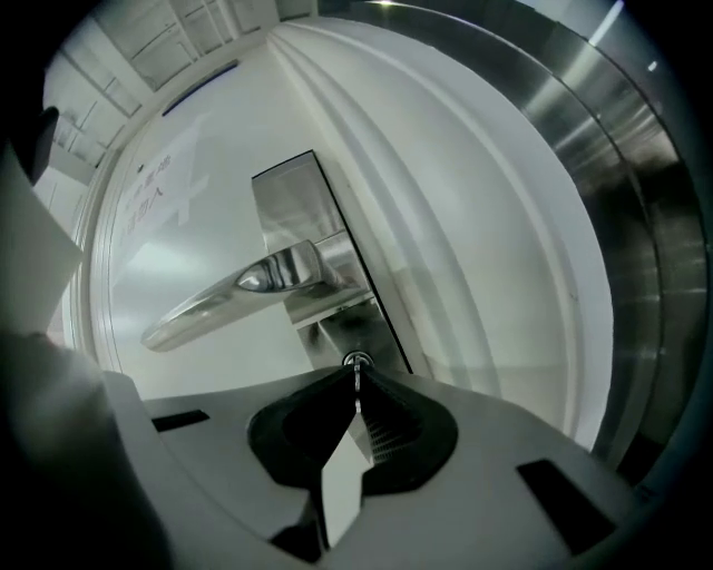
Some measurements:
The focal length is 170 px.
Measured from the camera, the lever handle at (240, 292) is 62 mm away.
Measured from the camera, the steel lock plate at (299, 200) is 128 mm away.
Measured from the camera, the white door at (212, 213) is 140 mm away.
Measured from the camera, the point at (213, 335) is 131 mm away.
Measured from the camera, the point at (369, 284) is 118 mm away.
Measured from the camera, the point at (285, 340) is 129 mm away.
